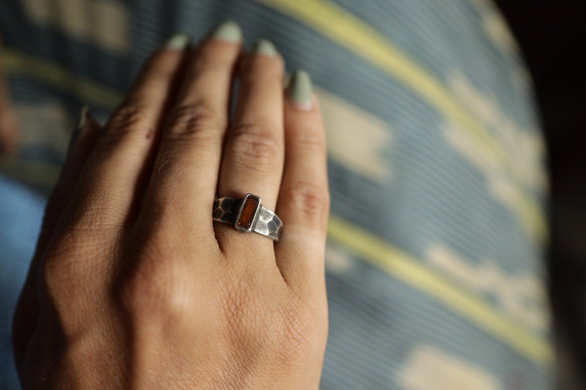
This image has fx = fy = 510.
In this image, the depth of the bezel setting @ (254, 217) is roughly 13.3 cm.
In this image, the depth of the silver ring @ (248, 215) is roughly 13.2 cm.
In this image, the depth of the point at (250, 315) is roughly 12.6 cm.
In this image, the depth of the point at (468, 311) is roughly 19.8 cm.
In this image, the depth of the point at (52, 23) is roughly 19.7 cm.
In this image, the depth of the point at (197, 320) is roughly 12.1 cm.
